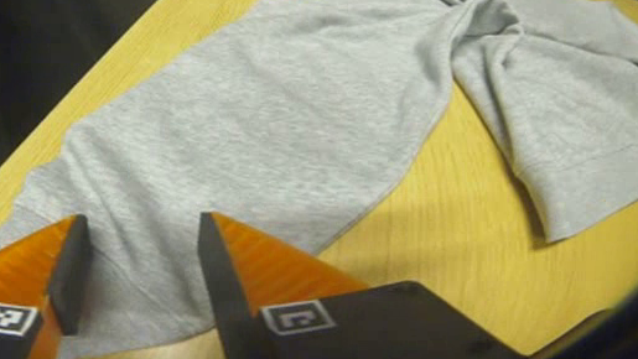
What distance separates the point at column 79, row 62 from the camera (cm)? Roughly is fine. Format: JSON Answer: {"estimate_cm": 67}
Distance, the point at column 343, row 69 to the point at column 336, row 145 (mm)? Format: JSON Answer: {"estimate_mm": 77}
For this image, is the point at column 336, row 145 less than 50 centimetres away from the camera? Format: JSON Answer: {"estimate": true}
